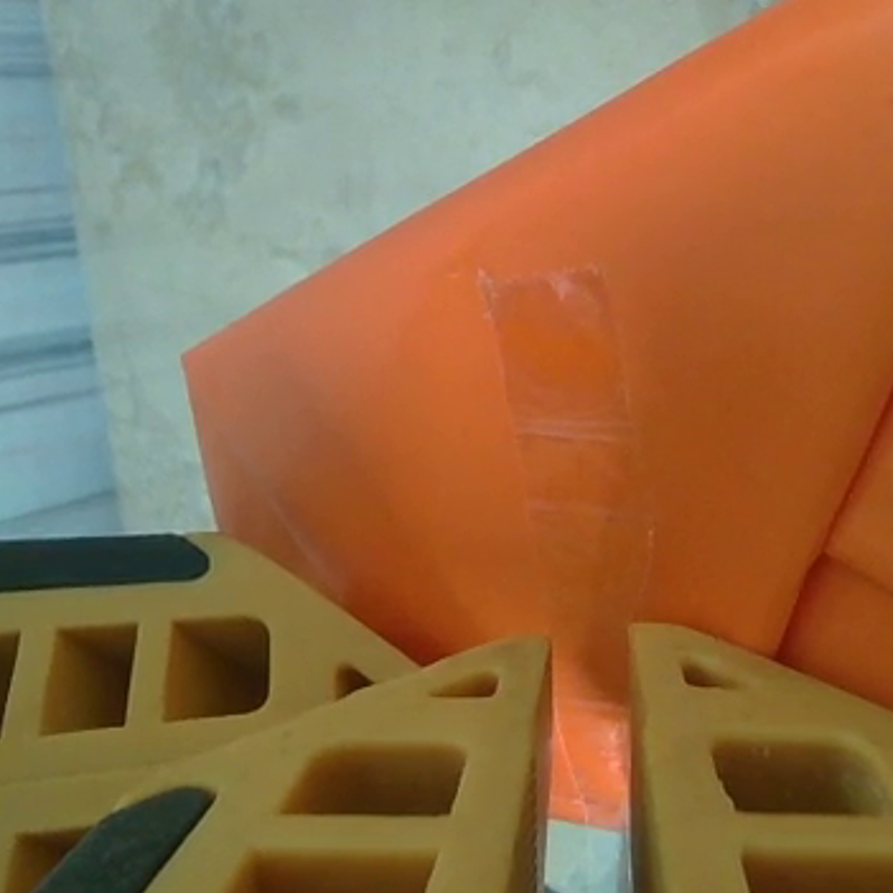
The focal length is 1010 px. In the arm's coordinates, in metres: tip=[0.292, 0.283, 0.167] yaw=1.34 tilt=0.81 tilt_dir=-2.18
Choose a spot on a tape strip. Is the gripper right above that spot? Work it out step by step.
Tape strip: pixel (566, 421)
Going straight down, the gripper lands at: (604, 671)
Offset right in the picture ≈ -0.003 m
Offset up in the picture ≈ 0.024 m
Picture right, in the arm's axes = (cos(yaw), sin(yaw)) = (cos(1.34), sin(1.34)) = (0.229, 0.973)
Picture up, in the arm's axes = (-sin(yaw), cos(yaw)) = (-0.973, 0.229)
Move = offset right * picture right + offset up * picture up = -0.003 * (0.229, 0.973) + 0.024 * (-0.973, 0.229) = (-0.024, 0.003) m
New position = tip + move = (0.292, 0.283) + (-0.024, 0.003) = (0.268, 0.286) m
Length of the move = sqrt((-0.024)^2 + 0.003^2) = 0.024 m
Lined up (within 0.02 m)? 0.024 >= 0.02, so no
